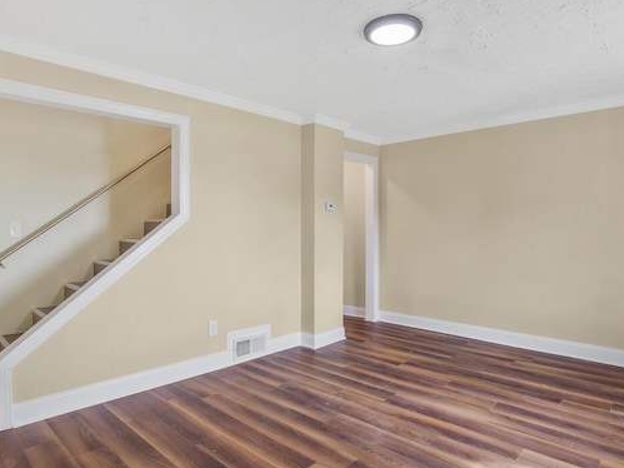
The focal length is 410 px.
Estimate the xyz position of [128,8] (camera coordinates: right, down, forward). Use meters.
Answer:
(-0.97, -1.19, 2.03)

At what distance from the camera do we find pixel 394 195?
5.47 m

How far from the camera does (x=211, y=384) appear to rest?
3.29 m

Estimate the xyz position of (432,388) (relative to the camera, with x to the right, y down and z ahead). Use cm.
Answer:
(94, 122, 337)

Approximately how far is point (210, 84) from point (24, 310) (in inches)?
99.8

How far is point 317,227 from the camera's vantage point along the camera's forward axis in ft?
14.3

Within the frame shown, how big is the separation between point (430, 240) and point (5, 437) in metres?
4.50

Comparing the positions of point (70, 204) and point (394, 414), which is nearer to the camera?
point (394, 414)

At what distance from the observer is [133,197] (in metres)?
4.06

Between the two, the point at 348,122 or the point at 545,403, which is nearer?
the point at 545,403

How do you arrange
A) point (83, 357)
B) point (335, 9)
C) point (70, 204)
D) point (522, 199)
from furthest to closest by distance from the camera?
point (522, 199), point (70, 204), point (83, 357), point (335, 9)

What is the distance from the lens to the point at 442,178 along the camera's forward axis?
16.6 feet

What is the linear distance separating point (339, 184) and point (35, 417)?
11.3ft

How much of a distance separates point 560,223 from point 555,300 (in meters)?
0.78

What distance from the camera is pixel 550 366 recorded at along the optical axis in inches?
157

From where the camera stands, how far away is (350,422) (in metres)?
2.74

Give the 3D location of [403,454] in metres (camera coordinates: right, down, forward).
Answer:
(0.51, 1.24, 2.38)

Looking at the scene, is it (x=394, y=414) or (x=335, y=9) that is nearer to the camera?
(x=335, y=9)

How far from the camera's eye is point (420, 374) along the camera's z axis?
367 cm

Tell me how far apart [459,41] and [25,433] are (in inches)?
143

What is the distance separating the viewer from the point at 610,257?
4.05 m

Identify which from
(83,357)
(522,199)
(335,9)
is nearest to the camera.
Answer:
(335,9)

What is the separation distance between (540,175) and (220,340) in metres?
3.60
